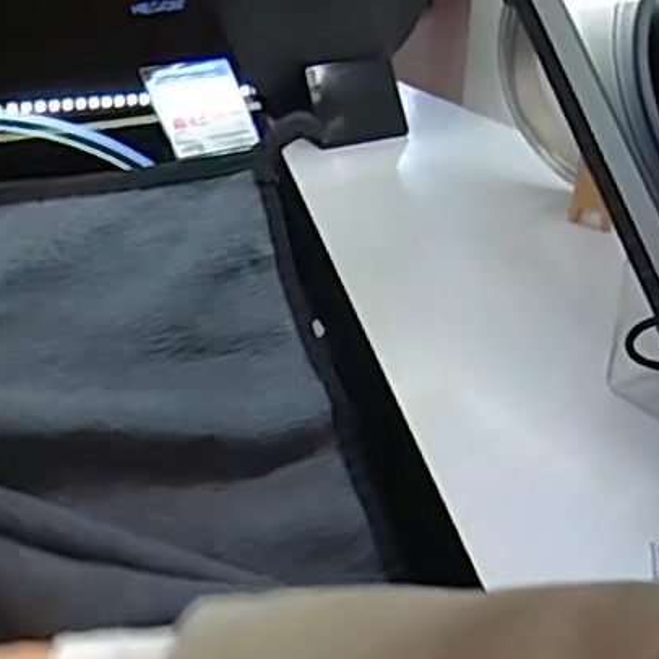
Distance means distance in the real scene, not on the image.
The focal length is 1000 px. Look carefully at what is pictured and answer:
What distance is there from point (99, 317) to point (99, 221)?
0.042 meters

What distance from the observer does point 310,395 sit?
1.374 feet

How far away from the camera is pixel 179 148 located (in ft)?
1.439

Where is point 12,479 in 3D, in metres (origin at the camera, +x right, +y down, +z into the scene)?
(-0.107, 0.050, 0.346)

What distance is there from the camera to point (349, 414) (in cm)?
42.8

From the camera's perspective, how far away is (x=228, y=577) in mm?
366

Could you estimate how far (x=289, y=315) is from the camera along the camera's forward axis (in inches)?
17.06

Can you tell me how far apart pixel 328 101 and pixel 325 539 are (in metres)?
0.951

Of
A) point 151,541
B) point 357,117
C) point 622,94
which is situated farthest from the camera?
point 357,117

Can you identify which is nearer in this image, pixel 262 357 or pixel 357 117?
pixel 262 357

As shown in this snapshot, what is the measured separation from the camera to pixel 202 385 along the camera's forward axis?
0.398 meters

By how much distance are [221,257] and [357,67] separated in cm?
83.5

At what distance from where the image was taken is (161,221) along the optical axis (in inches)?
16.33

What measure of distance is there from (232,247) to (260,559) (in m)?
0.128

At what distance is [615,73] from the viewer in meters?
0.549

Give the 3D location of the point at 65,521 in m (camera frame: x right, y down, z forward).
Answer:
(-0.089, 0.065, 0.349)

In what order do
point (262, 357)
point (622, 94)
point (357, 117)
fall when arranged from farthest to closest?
point (357, 117)
point (622, 94)
point (262, 357)

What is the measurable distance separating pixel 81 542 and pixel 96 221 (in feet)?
0.419

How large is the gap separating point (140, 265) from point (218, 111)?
0.091m

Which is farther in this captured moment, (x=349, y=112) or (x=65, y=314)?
(x=349, y=112)

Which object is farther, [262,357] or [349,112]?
[349,112]

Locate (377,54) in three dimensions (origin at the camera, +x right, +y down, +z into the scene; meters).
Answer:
(0.056, -0.326, 1.160)

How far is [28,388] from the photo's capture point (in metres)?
0.364
